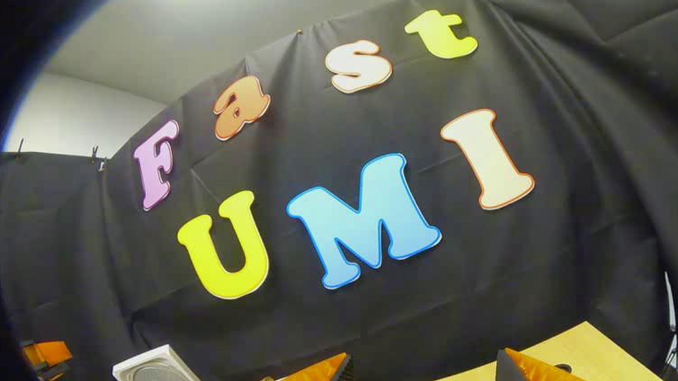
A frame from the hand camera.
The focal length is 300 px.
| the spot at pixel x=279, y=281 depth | 30 inches |
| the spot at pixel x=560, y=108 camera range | 23 inches |
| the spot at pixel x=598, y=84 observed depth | 19 inches |
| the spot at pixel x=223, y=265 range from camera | 32 inches |
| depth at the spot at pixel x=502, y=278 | 24 inches |
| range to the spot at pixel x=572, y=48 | 20 inches |
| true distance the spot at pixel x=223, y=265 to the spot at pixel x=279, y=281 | 8 inches |
